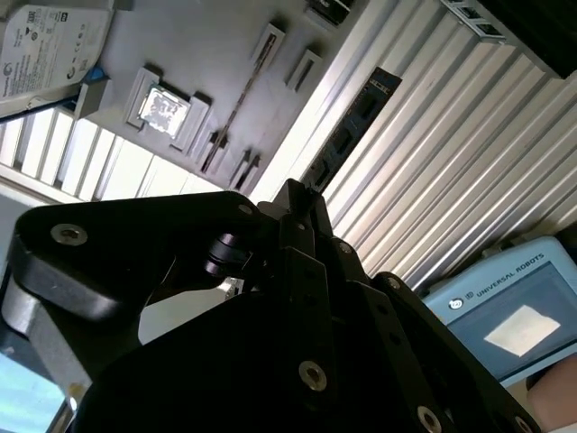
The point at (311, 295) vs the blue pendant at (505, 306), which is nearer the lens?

the point at (311, 295)

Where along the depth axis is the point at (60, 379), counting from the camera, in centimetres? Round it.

7 cm

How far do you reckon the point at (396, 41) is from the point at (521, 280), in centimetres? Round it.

29 cm

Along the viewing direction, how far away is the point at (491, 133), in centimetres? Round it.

35 cm

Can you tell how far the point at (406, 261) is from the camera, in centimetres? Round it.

42 cm

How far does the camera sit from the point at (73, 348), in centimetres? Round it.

6 cm

